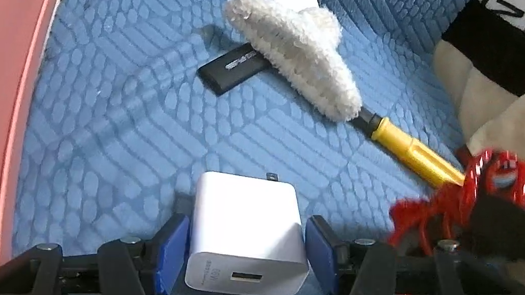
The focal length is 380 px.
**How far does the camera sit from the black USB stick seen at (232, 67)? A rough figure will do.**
The depth is 25 cm.

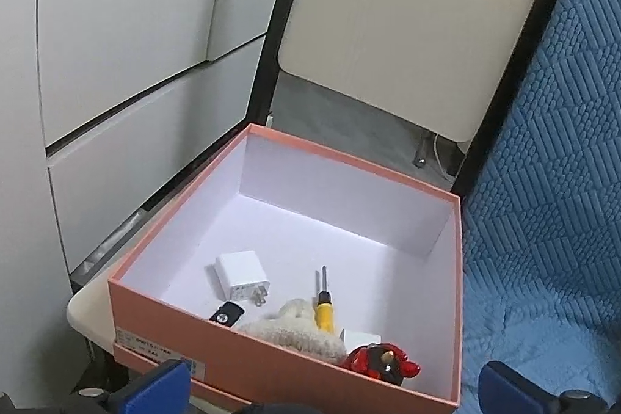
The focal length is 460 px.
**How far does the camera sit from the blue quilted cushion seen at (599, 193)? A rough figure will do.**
The depth is 55 cm.

